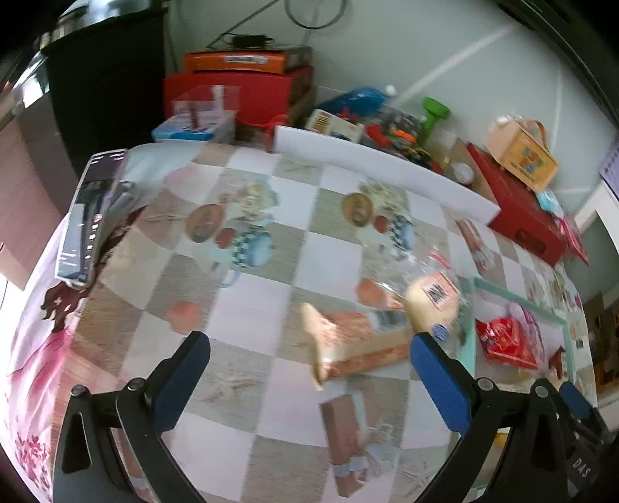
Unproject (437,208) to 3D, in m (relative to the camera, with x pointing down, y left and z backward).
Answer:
(-0.086, -0.191, -0.307)

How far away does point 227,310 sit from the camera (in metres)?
0.192

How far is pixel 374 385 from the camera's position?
0.582 feet

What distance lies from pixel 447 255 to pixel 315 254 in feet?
0.568

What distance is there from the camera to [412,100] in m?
0.453

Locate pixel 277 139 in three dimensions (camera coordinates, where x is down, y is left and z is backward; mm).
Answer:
(-194, 48, -326)

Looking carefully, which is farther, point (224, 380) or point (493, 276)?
point (493, 276)

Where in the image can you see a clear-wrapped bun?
(433, 302)

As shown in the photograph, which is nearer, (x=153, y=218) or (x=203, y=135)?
(x=153, y=218)

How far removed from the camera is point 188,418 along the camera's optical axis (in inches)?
5.47

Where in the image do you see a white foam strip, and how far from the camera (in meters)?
(387, 170), 0.323 meters

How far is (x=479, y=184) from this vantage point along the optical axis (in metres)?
0.383

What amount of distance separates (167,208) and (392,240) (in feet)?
0.839

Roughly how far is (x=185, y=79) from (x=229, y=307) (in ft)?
1.619

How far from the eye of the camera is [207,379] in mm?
159

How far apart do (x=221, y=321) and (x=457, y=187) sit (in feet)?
1.248

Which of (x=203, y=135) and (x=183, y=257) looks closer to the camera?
(x=183, y=257)

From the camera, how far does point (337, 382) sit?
0.175 metres

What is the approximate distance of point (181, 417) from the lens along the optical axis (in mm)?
138

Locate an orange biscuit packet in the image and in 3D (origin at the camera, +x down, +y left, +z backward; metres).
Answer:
(360,341), at (0.053, -0.037, -0.160)

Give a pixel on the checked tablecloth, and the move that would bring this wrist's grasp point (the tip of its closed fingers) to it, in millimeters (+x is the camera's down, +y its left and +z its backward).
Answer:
[271, 217], offset (-87, 39, -118)
